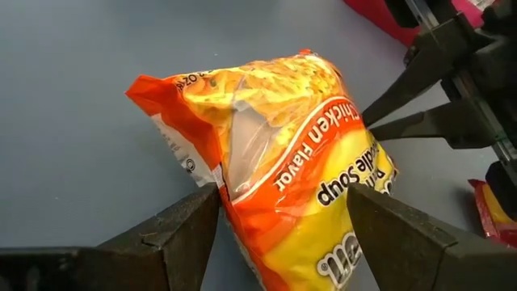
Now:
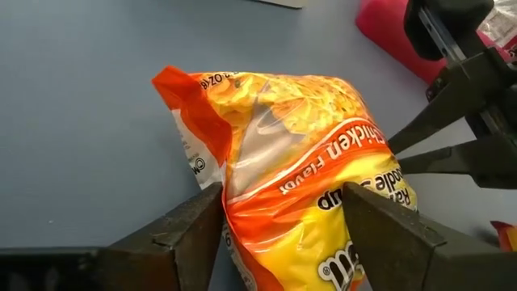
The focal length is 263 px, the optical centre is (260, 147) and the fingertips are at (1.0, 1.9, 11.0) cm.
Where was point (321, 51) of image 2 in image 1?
[304, 26]
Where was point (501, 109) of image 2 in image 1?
[470, 73]
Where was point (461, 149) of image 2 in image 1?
[432, 114]
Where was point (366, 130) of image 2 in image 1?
[342, 108]
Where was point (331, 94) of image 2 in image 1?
[306, 77]
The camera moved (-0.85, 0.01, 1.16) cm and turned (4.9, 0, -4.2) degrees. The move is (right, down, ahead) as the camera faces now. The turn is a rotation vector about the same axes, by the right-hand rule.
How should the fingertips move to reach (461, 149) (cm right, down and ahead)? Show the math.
In image 1: (432, 114)
Lens distortion: small
With the camera's turn undone = (432, 114) rotated by (-4.9, 0, 4.2) degrees = (432, 149)
Parallax in x = 432 - 461 = -29 px
Pixels from centre = 432 - 260 = 172 px
Depth = (focal length · move right - pixels from centre · move ahead) / parallax = (263 · (-0.85) - 172 · 1.16) / (-29) = (-223.55 - 199.52) / (-29) = -423.07 / (-29) = 14.6 cm
Right of the camera = (x - centre x) · depth / focal length = (461 - 260) · 14.6 / 263 = 11.2 cm
Down from the camera = (y - centre y) · depth / focal length = (149 - 147) · 14.6 / 263 = 0.1 cm
From the fingertips = (right, down, depth) - fingertips = (11.2, 0.1, 14.6) - (1.0, 1.9, 11.0) = (10.2, -1.8, 3.6) cm
Is that point where the fingertips would close? no
